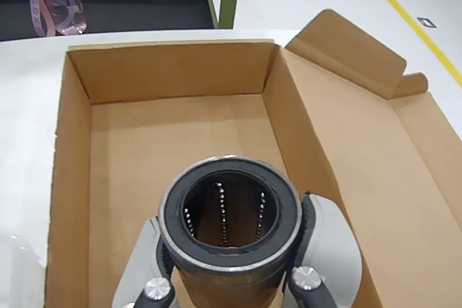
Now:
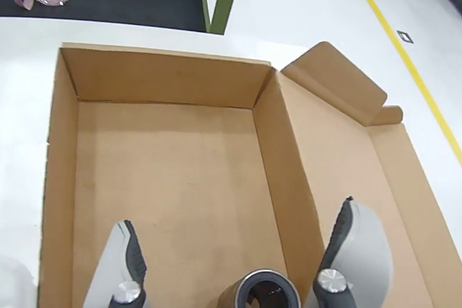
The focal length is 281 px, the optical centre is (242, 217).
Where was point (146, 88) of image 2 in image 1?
[153, 84]
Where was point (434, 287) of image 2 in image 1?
out of view
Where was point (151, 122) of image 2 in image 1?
[161, 116]
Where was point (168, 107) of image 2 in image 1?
[177, 101]
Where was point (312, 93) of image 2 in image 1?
[323, 68]
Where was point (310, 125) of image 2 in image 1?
[321, 97]
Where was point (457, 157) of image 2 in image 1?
out of view
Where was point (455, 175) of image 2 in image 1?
out of view
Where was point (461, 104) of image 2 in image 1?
out of view
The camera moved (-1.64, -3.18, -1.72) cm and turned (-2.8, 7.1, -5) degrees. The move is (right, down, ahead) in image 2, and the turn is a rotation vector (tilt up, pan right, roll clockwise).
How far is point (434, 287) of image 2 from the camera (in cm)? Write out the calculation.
Match in image 1: out of view, so can't triangulate
Estimated depth ≈ 35.3 cm
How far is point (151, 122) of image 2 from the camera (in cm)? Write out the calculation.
Match in image 1: (161, 116)
Lens distortion: small
With the camera's turn undone = (161, 116) rotated by (2.8, -7.1, 5) degrees = (130, 87)
Disparity in y = 87 - 122 = -35 px
Pixels from centre = 87 - 217 = -130 px
Depth = (focal length * move down - pixels from centre * move ahead) / disparity = (281 * (-3.18) - (-130) * (-1.72)) / (-35) = (-893.58 - 223.6) / (-35) = -1117.18 / (-35) = 31.9 cm
